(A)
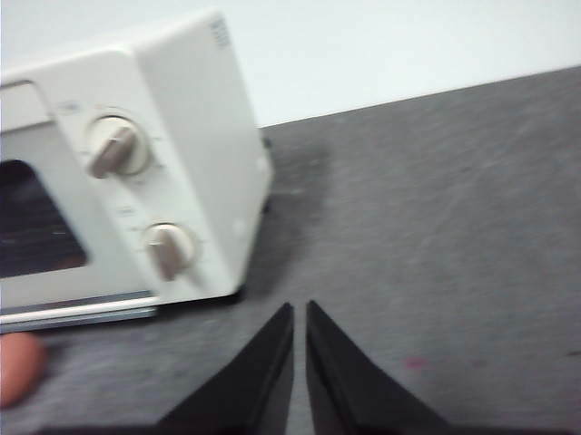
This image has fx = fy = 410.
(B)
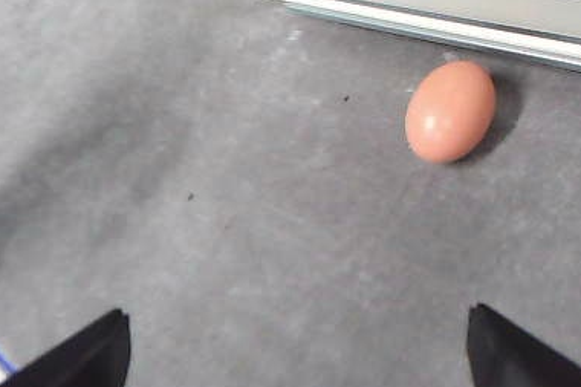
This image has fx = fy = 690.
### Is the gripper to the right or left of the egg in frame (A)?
right

